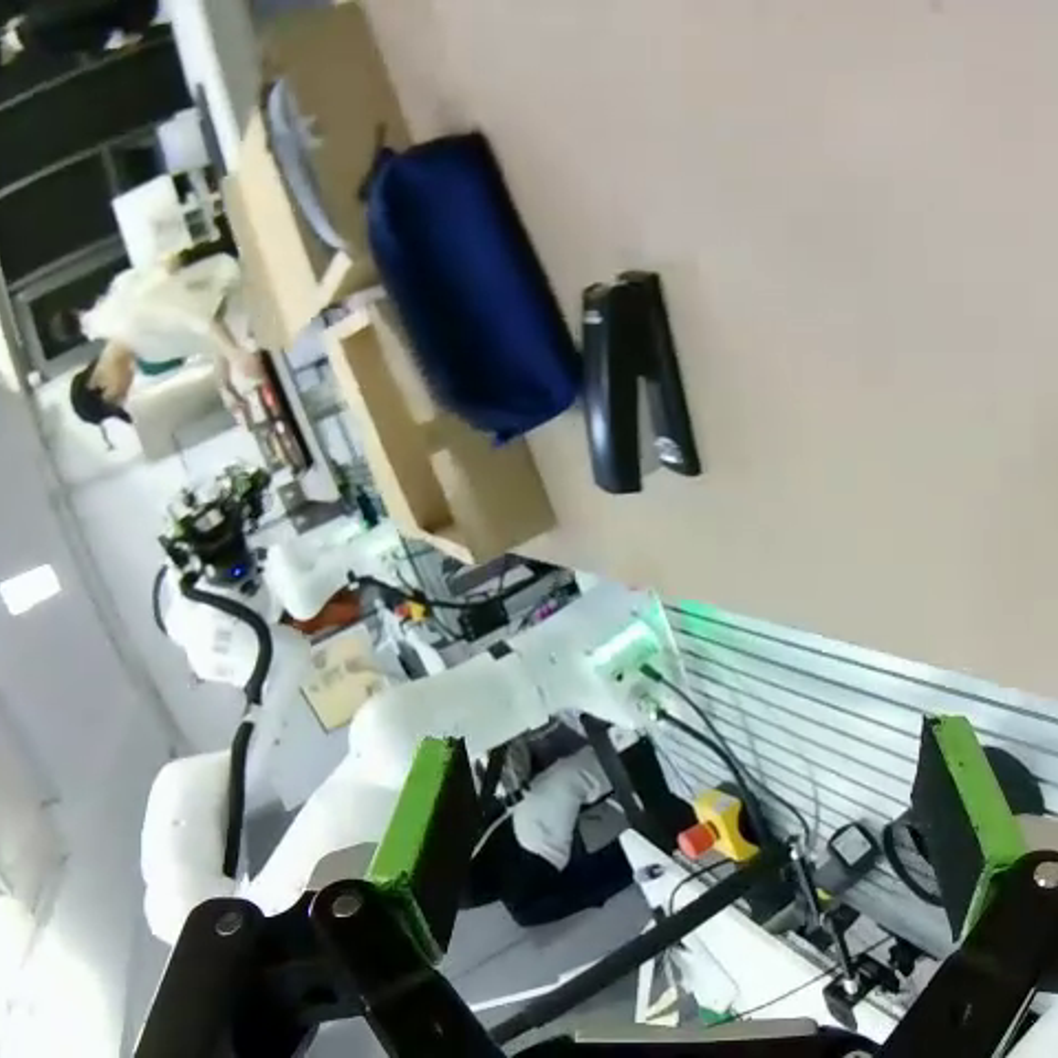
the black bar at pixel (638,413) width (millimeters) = 54
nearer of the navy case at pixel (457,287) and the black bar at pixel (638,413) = black bar
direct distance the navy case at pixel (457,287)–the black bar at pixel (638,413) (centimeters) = 17.3
